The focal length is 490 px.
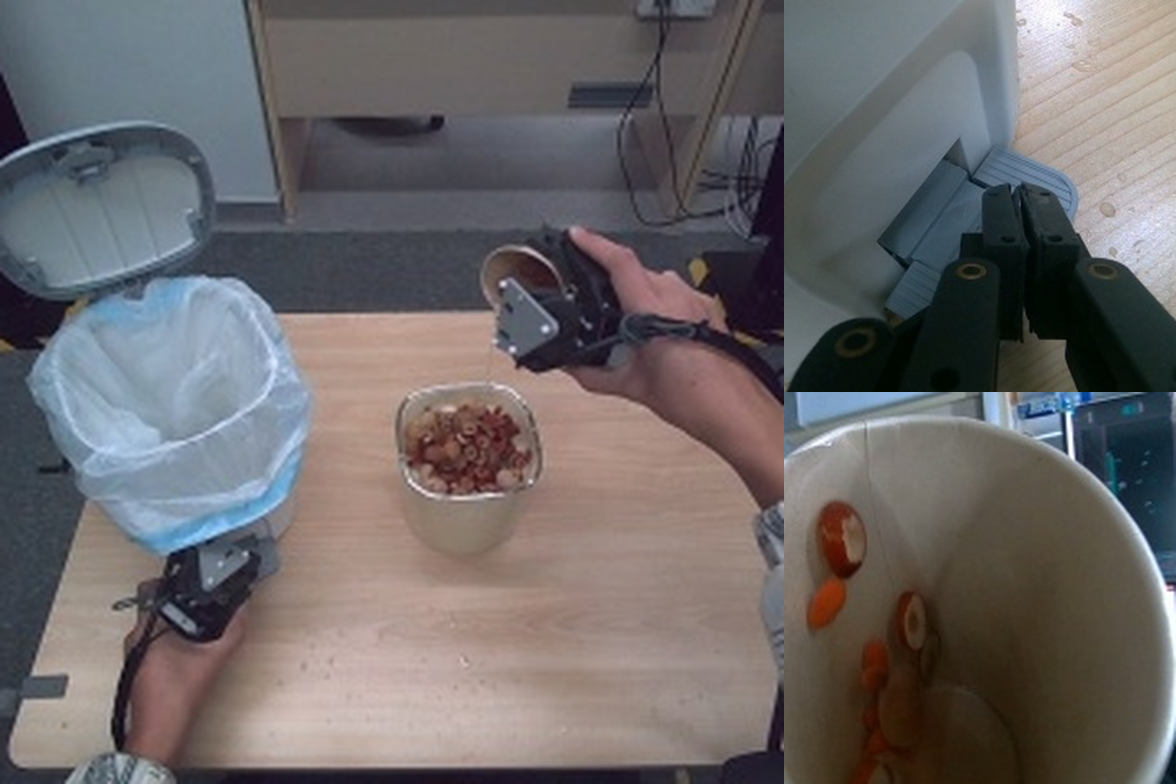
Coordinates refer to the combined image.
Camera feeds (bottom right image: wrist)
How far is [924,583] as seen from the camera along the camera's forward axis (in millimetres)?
137

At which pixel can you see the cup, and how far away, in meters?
(1033, 601), 0.122 meters

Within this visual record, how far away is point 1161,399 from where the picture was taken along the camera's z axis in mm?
1700

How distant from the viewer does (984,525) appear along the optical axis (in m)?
0.124

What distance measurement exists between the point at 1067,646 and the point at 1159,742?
0.115 feet

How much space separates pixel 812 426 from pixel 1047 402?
74.6 cm

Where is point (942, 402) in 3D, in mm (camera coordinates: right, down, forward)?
(-117, -550, 1446)

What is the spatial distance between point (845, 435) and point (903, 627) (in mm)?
57

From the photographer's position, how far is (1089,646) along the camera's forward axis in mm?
100

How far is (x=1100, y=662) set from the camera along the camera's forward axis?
3.84 inches

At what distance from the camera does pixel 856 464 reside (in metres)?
0.104

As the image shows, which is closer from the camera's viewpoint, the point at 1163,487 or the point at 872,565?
the point at 872,565

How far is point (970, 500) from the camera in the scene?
0.120 m

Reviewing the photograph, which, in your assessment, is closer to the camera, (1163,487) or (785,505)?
(785,505)

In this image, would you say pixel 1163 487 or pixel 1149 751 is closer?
pixel 1149 751

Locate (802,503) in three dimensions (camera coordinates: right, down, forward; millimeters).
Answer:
(-35, -17, 91)

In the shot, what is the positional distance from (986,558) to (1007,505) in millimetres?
18

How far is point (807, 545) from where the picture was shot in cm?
9.6
